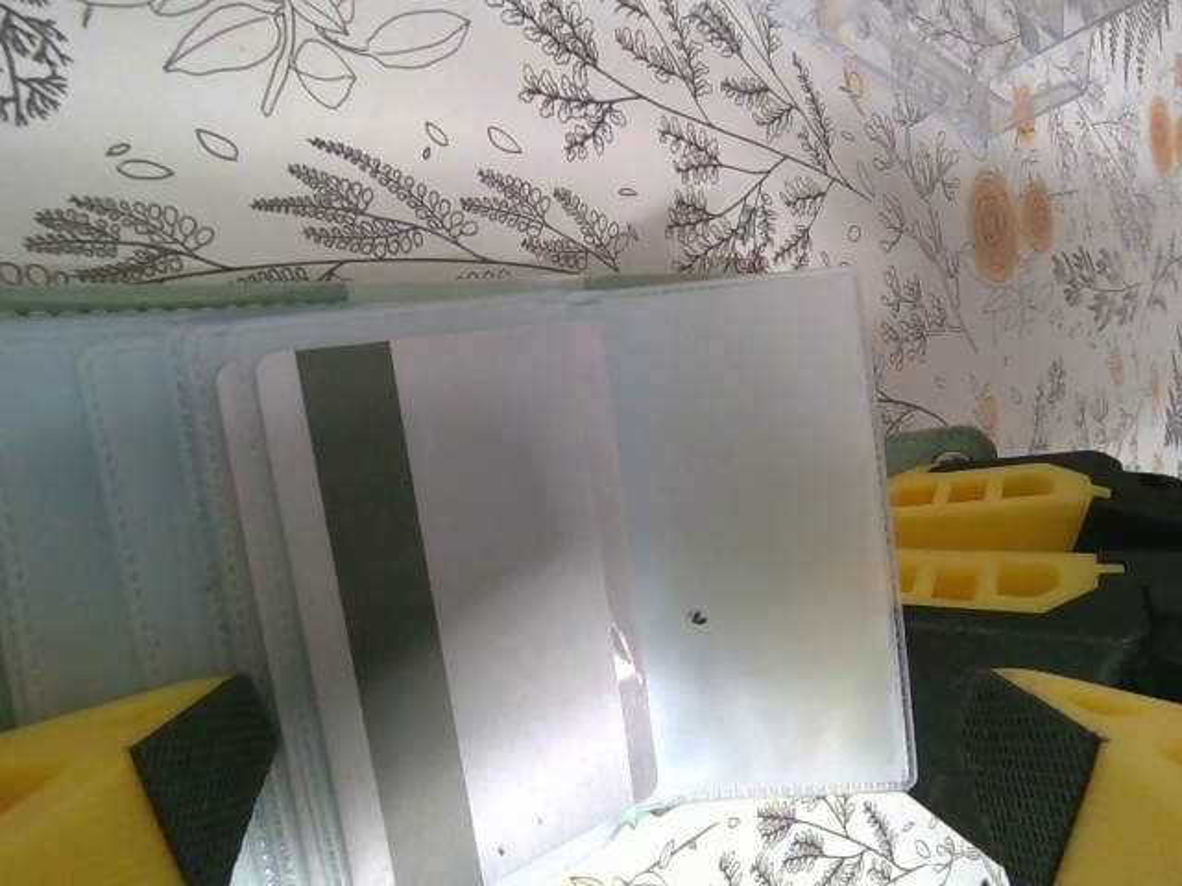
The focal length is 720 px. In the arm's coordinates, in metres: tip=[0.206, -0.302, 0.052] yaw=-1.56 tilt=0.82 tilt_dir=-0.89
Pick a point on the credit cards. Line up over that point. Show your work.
Credit cards: at (464, 610)
Where the gripper would land: (513, 669)
Offset right in the picture ≈ -0.009 m
Offset up in the picture ≈ 0.010 m
Picture right, in the arm's axes = (cos(yaw), sin(yaw)) = (cos(-1.56), sin(-1.56)) = (0.011, -1.000)
Picture up, in the arm's axes = (-sin(yaw), cos(yaw)) = (1.000, 0.011)
Move = offset right · picture right + offset up · picture up = -0.009 · (0.011, -1.000) + 0.010 · (1.000, 0.011) = (0.010, 0.009) m
Target = tip + move = (0.206, -0.302) + (0.010, 0.009) = (0.216, -0.293) m
Distance to move = √(0.010² + 0.009²) = 0.013 m
Lined up before the move (within 0.02 m)? 0.013 < 0.02, so yes
